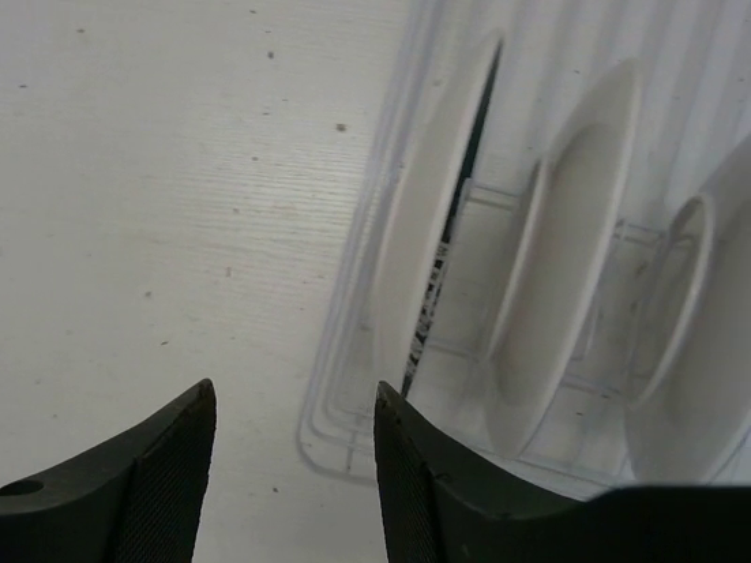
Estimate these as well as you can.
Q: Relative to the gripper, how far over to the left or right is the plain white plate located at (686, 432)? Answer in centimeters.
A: Roughly 16.1 centimeters right.
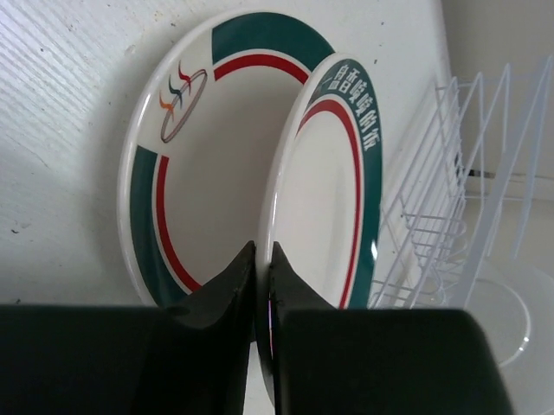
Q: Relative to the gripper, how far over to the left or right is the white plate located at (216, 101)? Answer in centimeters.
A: Roughly 2.6 centimeters left.
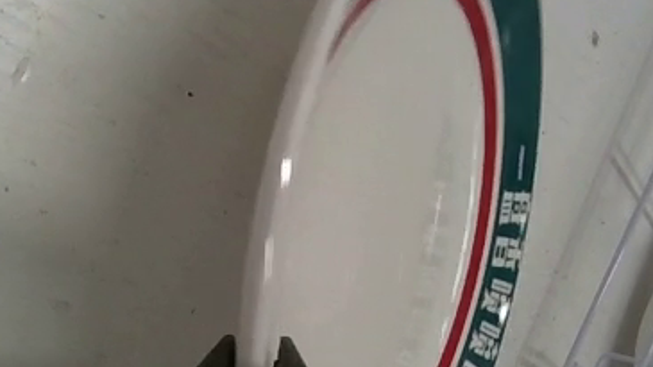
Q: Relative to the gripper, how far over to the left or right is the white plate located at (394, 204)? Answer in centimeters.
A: Roughly 4.2 centimeters right.
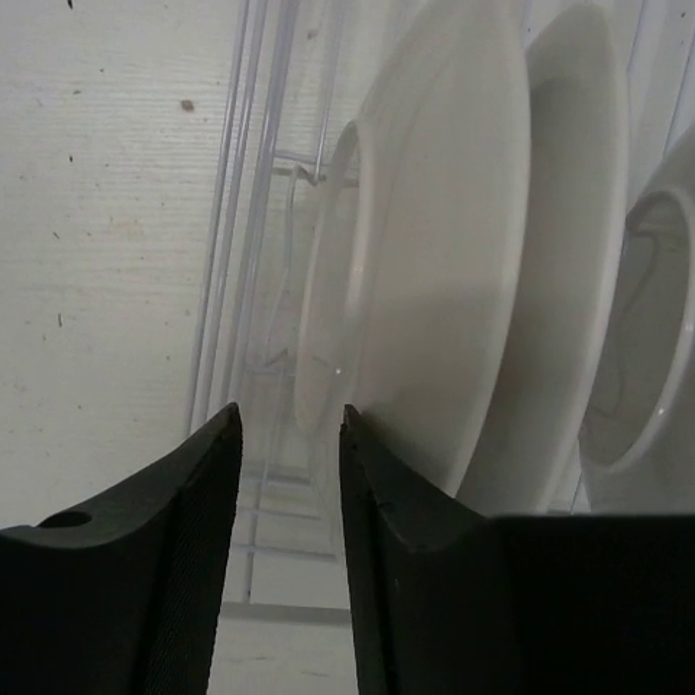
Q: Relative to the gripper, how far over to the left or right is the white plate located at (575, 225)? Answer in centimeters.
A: Roughly 6.5 centimeters right.
